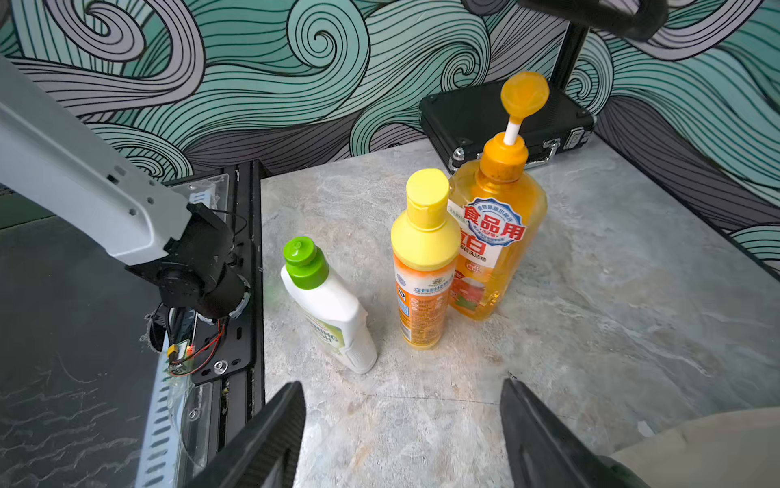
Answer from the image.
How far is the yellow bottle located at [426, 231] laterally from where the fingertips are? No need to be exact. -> About 2 centimeters right, I think.
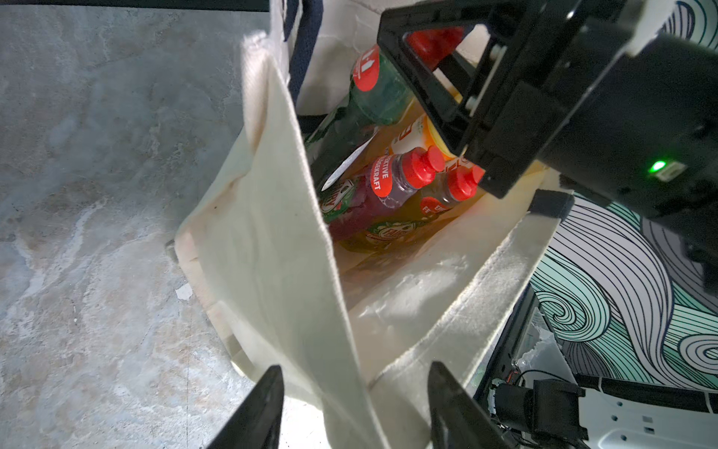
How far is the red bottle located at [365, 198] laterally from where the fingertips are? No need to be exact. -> About 1 centimeter right, I think.
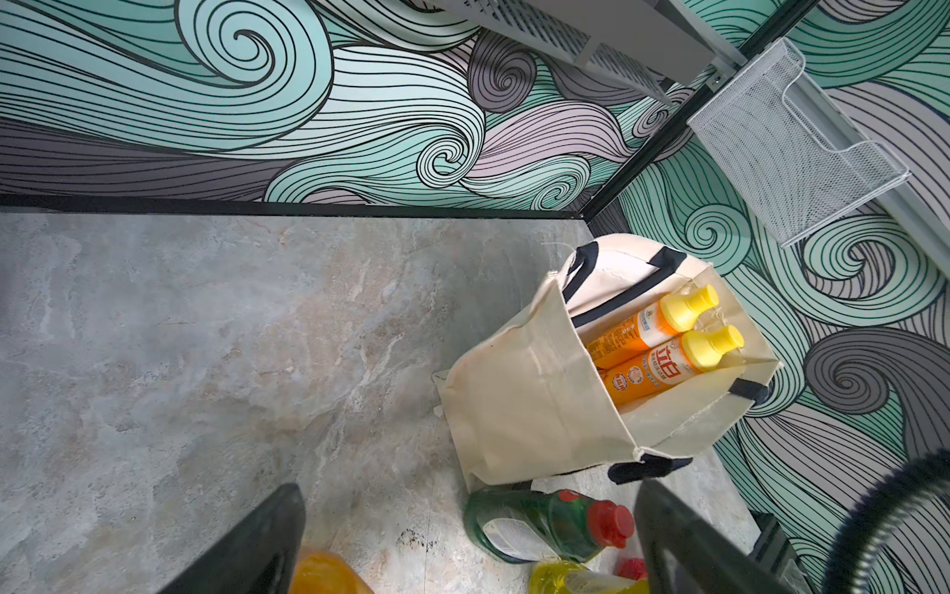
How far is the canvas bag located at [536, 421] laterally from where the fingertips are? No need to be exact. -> About 6 centimeters right, I think.
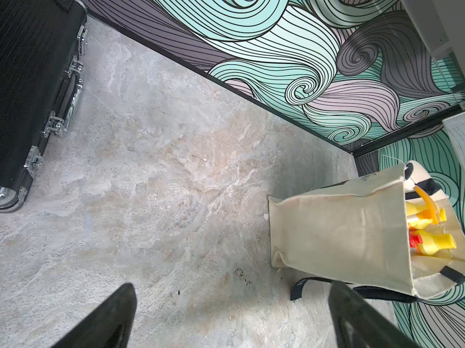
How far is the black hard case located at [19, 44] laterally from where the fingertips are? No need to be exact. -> About 26 centimeters left, I think.
